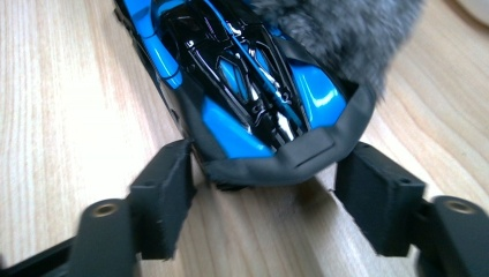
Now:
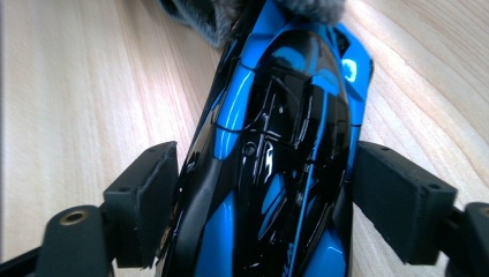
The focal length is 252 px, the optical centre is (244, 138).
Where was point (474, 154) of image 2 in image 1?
[410, 103]
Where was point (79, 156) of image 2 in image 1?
[11, 88]
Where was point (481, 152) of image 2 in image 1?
[415, 103]
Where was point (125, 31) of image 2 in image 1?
out of view
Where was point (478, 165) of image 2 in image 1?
[413, 112]
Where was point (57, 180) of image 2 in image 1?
out of view
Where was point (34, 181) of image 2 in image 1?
out of view
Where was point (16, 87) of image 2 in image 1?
out of view
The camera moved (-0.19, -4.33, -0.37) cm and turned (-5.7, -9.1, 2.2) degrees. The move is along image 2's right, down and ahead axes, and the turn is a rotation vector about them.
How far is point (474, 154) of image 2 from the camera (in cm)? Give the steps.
Same point in image 1: (410, 103)
Lens distortion: small
Without the rotation = (410, 103) rotated by (5.7, 9.1, -2.2) degrees = (477, 62)
Shift in y = 62 - 154 = -92 px
Pixels from centre = 62 - 138 = -76 px
Depth = (focal length · move down - pixels from centre · move ahead) / shift = (252 · (-4.33) - (-76) · (-0.37)) / (-92) = (-1091.16 - 28.12) / (-92) = -1119.28 / (-92) = 12.2 cm
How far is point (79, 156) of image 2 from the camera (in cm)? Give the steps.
Same point in image 1: (11, 88)
Lens distortion: small
Without the rotation = (11, 88) rotated by (5.7, 9.1, -2.2) degrees = (70, 76)
Shift in y = 76 - 156 = -80 px
Pixels from centre = 76 - 138 = -62 px
Depth = (focal length · move down - pixels from centre · move ahead) / shift = (252 · (-4.33) - (-62) · (-0.37)) / (-80) = (-1091.16 - 22.94) / (-80) = -1114.1 / (-80) = 13.9 cm
